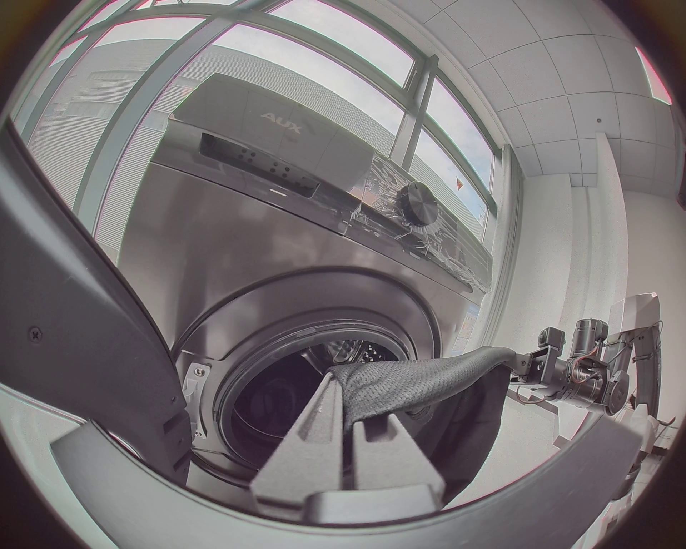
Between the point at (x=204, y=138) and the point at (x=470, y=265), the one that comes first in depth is the point at (x=204, y=138).
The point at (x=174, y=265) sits 13.0 centimetres from the camera.
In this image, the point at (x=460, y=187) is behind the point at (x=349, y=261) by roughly 125.2 centimetres.
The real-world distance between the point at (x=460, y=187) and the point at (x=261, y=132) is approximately 189.5 centimetres.
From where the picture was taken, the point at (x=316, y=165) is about 15.9 centimetres away.
